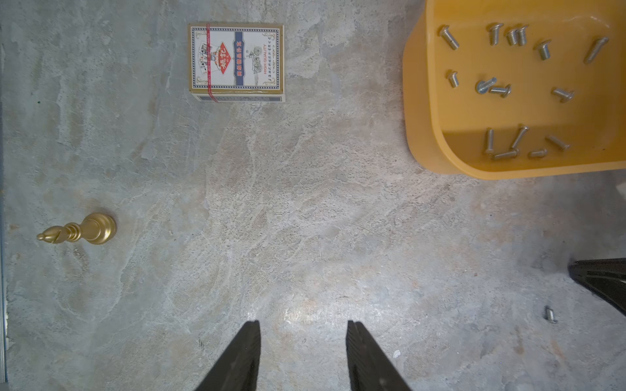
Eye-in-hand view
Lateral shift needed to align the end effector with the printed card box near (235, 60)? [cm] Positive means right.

-6.3

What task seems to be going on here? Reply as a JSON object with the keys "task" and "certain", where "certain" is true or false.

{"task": "picking up small items and sorting them, perhaps putting screws into the yellow bin", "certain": false}

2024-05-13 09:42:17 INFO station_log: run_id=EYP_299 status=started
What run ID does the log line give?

The run ID in the log line is EYP_299.

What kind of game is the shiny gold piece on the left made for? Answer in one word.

Chess

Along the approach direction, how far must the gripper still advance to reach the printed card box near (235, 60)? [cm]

17.2

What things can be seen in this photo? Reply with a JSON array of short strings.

["yellow bin", "metal screws", "printed card box", "gold chess piece", "black gripper fingers", "grey surface"]

